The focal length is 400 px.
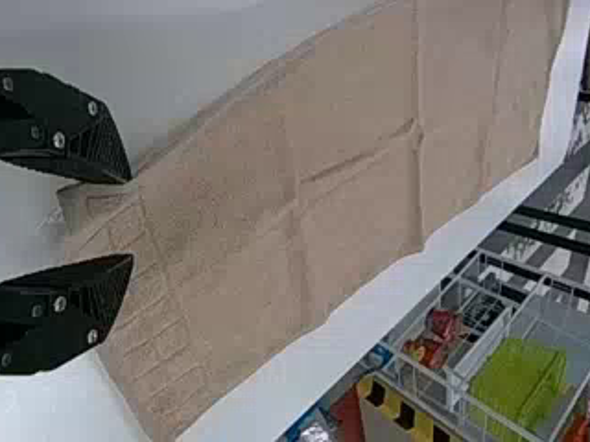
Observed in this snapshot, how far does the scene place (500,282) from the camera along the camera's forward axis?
276.1 cm

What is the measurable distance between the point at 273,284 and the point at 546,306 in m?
2.558

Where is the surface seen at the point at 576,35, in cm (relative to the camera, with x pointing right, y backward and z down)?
(50.4, -74.6, -33.4)

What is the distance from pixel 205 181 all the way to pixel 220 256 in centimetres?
7.3

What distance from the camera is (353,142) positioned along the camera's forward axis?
17.01 inches

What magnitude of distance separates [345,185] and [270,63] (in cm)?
16.2

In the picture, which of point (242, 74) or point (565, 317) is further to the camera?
point (565, 317)

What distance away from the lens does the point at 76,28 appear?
0.773 ft

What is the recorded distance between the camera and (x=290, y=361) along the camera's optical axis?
47.1cm

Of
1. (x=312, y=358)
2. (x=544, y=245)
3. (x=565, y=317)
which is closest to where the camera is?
(x=312, y=358)

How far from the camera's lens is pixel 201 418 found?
0.403 m

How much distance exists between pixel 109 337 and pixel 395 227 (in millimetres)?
365

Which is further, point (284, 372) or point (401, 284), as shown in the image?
point (401, 284)

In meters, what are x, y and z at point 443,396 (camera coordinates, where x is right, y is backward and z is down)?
(0.729, -2.018, 0.869)

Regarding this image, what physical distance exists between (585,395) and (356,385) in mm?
1175

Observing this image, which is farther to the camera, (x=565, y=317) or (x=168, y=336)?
(x=565, y=317)

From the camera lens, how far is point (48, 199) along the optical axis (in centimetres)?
25.1

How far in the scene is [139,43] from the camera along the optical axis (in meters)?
0.262

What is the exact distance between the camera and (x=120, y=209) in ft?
0.932

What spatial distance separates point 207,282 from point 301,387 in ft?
0.740

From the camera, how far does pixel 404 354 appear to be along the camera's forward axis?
151.3 centimetres

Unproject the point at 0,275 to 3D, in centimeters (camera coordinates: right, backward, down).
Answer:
(-18.9, -24.4, 3.5)

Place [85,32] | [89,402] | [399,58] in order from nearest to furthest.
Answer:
[85,32]
[89,402]
[399,58]
